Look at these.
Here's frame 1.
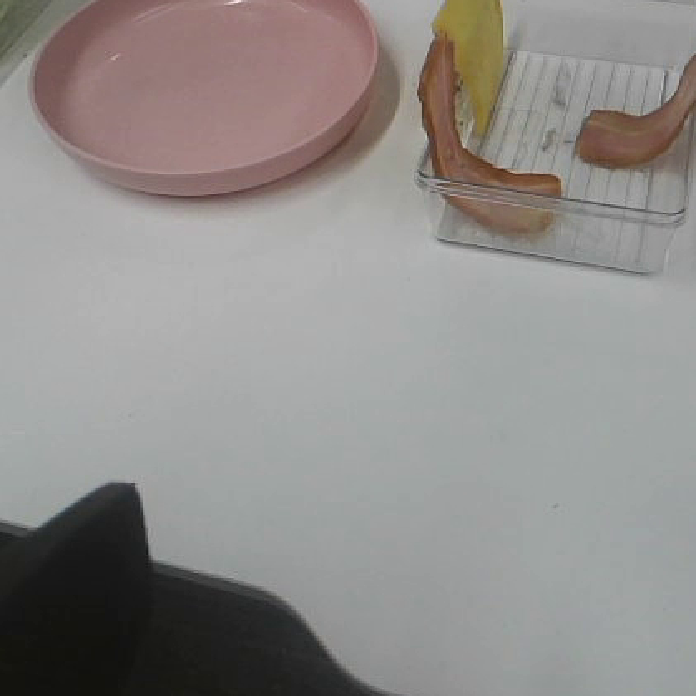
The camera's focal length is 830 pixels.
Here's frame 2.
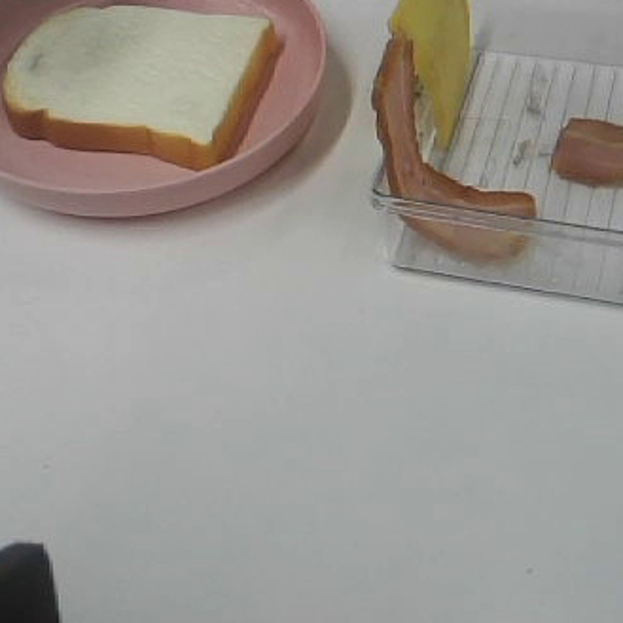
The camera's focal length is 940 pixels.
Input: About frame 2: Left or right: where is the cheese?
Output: right
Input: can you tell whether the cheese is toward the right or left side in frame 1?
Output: right
